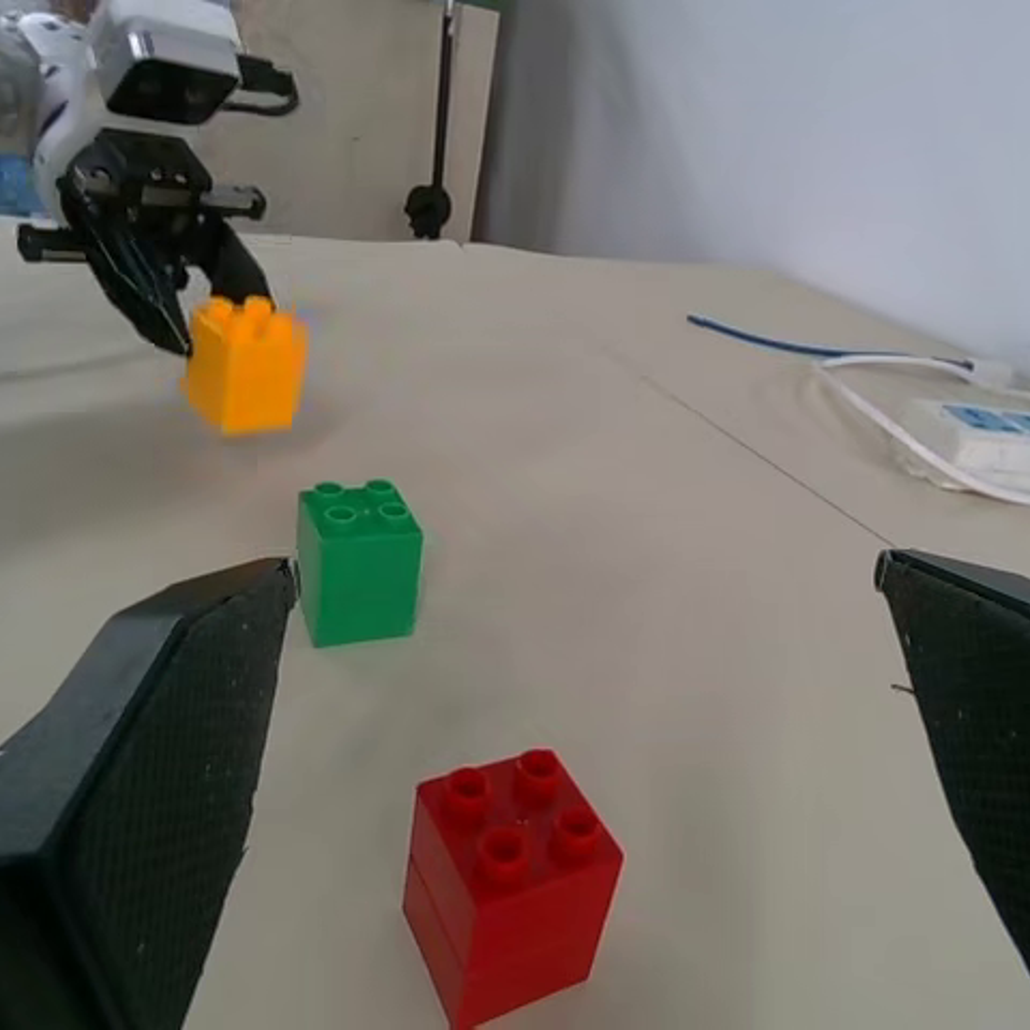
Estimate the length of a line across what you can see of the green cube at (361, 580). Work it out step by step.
True size ≈ 4.8 cm
Opposite edges: (357, 488), (364, 640)
Size in the image = √((364 - 357)² + (640 - 488)²) = 152 px
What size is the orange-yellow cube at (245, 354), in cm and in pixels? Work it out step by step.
True size ≈ 5.3 cm
Opposite edges: (235, 433), (254, 297)
Size in the image = √((254 - 235)² + (433 - 297)²) = 137 px
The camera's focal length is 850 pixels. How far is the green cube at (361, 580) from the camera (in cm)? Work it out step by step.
Depth = focal length · true size / size in the image = 850 · 4.8 / 152 = 26.8 cm
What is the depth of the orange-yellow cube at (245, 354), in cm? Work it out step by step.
Depth = focal length · true size / size in the image = 850 · 5.3 / 137 = 32.9 cm
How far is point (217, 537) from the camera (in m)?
0.301
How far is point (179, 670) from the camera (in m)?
0.071
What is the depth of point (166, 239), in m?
0.349
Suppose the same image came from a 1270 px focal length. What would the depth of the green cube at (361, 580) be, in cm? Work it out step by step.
Depth = focal length · true size / size in the image = 1270 · 4.8 / 152 = 40.1 cm
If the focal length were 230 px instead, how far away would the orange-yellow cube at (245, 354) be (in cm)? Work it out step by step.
Depth = focal length · true size / size in the image = 230 · 5.3 / 137 = 8.9 cm
